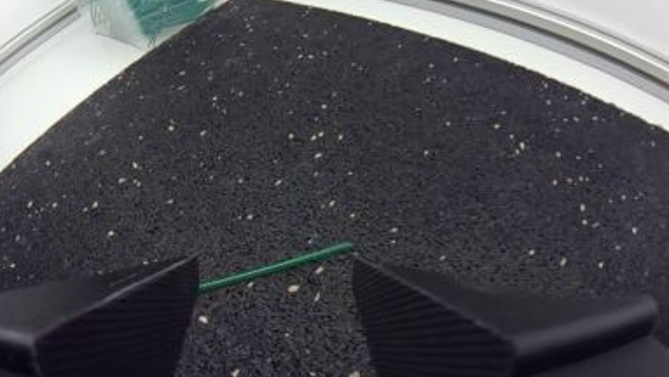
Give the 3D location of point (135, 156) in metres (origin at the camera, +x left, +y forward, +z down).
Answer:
(0.176, 0.321, -0.027)

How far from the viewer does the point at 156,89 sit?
1.255ft

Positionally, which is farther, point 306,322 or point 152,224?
point 152,224

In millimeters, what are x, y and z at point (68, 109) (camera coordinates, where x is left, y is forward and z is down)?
(325, 403, -95)

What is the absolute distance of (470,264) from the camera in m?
0.24

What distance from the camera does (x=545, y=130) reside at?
303 mm

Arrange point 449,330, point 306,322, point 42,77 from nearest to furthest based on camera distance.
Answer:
point 449,330
point 306,322
point 42,77

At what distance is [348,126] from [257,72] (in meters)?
0.13

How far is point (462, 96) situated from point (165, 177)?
0.27 meters

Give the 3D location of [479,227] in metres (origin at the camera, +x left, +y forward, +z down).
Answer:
(-0.098, 0.254, 0.027)

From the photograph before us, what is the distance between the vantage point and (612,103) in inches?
12.48

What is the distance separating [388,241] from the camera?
0.25 m

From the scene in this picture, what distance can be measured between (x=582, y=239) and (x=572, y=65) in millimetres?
245

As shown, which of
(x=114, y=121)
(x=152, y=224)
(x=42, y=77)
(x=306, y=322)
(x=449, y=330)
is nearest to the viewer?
(x=449, y=330)

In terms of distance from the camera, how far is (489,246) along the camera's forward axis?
245 millimetres

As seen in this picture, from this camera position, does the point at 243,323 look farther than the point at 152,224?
No

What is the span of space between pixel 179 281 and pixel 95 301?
1.50 inches

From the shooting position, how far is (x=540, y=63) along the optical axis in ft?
1.26

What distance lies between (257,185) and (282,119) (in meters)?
0.07

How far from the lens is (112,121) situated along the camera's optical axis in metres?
0.36

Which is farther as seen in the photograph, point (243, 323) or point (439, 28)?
point (439, 28)

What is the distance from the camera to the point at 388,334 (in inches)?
3.75

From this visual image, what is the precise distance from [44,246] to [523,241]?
36.6 centimetres
